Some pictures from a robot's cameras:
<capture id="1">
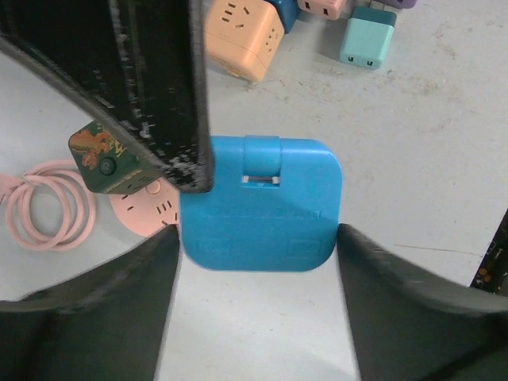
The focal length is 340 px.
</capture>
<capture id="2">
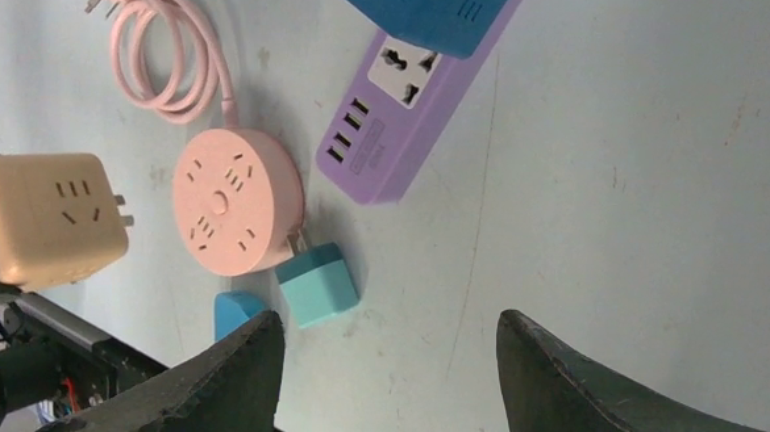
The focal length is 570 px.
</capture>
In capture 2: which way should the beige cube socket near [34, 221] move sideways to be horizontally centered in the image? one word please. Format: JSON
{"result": "right"}
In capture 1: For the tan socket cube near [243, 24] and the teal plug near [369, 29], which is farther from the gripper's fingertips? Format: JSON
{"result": "teal plug"}
